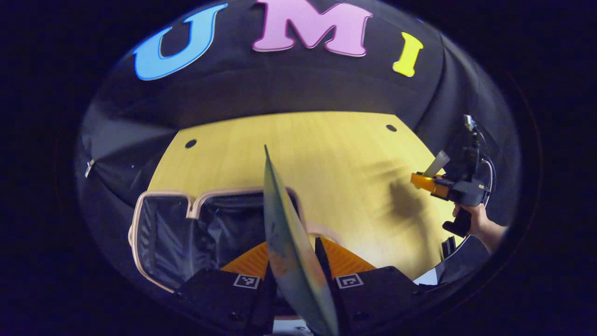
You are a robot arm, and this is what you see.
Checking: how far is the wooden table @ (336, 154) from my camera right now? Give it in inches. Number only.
17.2
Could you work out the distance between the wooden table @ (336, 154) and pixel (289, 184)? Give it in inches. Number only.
7.1
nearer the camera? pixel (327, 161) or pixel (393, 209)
pixel (393, 209)
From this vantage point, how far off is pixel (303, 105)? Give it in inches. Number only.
20.8
